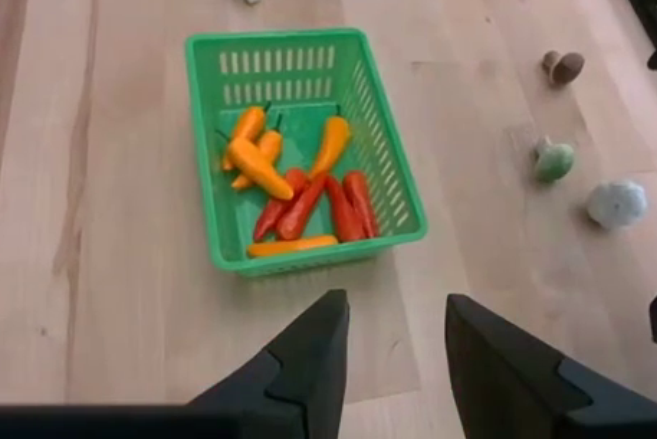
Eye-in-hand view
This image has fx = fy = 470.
[request] If the white bulb at pixel (618, 203) slid sideways at a constant speed, which way, left or right, would get it out of the photo later?
[reply] Left.
[request] Which way should the small mushroom at pixel (554, 154) be pushed to move it toward the nearest side edge of the photo, left or right?
[reply] Right.
[request] Was the camera aimed too far right to have the small mushroom at pixel (554, 154) centred?
[reply] No.
